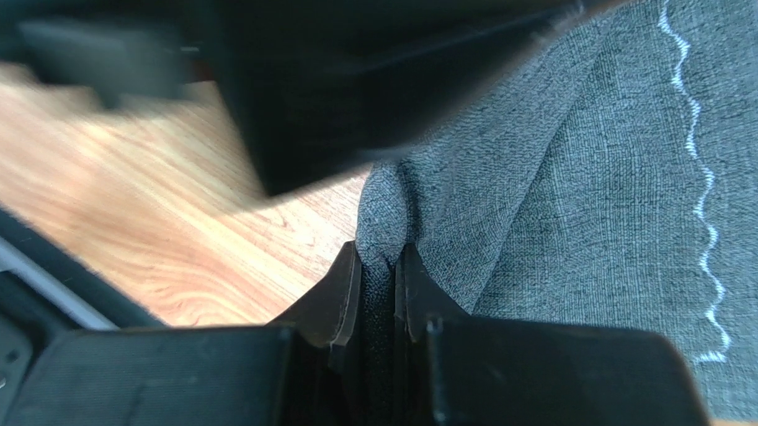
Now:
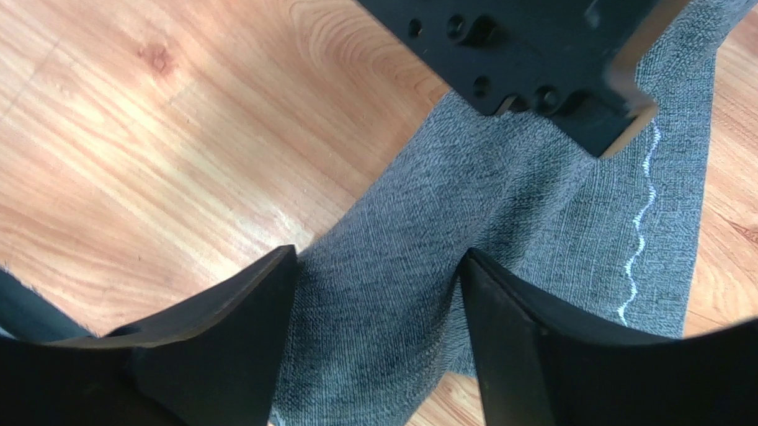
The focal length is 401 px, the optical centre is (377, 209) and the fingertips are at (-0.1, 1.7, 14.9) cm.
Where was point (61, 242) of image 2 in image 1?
[110, 232]
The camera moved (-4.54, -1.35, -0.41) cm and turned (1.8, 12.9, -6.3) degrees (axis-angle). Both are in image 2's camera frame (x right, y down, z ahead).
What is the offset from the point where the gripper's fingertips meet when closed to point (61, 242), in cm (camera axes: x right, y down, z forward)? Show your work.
Match in image 1: (110, 232)
Lens distortion: small
Without the rotation = (110, 232) rotated by (-1.8, -12.9, 6.3) degrees = (-49, 209)
Parallax in x = -49 - 61 = -110 px
Pixels from centre = -49 - 377 = -426 px
Depth = (focal length * move right - pixels from centre * move ahead) / parallax = (401 * (-4.54) - (-426) * (-0.41)) / (-110) = (-1820.54 - 174.66) / (-110) = -1995.2 / (-110) = 18.1 cm
Right of the camera ~ -14.5 cm
Down from the camera ~ 1.5 cm
From the fingertips = (right, down, depth) - fingertips = (-14.5, 1.5, 18.1) - (-0.1, 1.7, 14.9) = (-14.4, -0.2, 3.2) cm
Between the fingers? no
